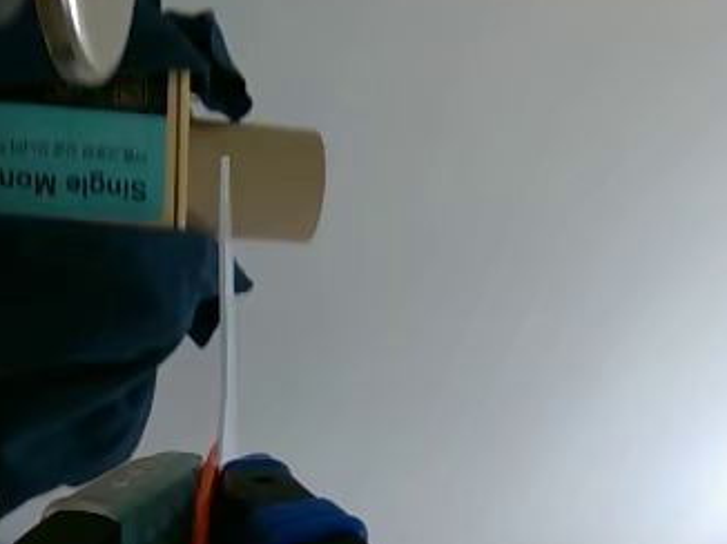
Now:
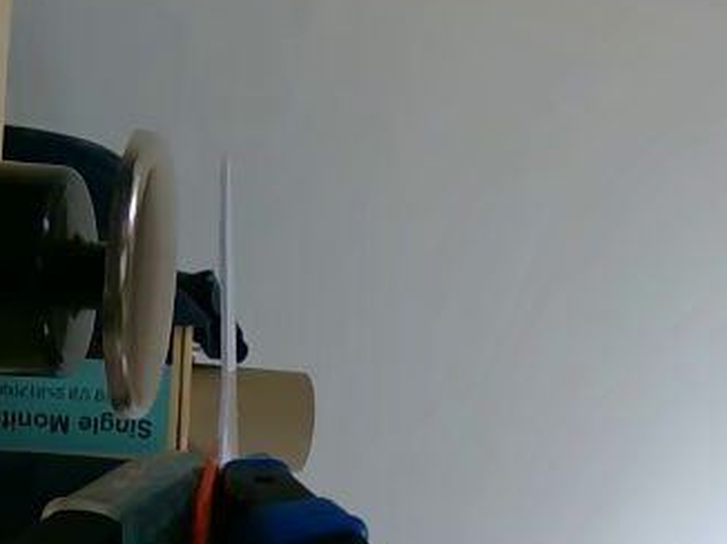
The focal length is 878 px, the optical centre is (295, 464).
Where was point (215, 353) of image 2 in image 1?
[215, 105]
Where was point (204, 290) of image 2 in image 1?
[202, 32]
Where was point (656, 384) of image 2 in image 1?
[697, 157]
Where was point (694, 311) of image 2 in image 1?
out of view
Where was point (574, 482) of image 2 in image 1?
[598, 266]
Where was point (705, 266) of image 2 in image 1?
out of view
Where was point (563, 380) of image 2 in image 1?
[595, 151]
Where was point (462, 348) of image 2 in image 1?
[488, 114]
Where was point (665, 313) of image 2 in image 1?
[716, 74]
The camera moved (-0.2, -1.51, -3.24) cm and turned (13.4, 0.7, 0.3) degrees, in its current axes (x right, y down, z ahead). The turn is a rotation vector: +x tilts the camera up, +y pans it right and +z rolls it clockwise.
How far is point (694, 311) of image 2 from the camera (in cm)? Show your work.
In image 1: out of view, so can't triangulate
Estimated depth: about 109.1 cm
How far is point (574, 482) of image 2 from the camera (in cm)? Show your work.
In image 1: (598, 266)
Lens distortion: small
With the camera's turn undone = (598, 266) rotated by (-13.4, -0.7, -0.3) degrees = (578, 473)
Disparity in y = 473 - 482 = -9 px, too small to triangulate
Estimated depth: about 129.3 cm
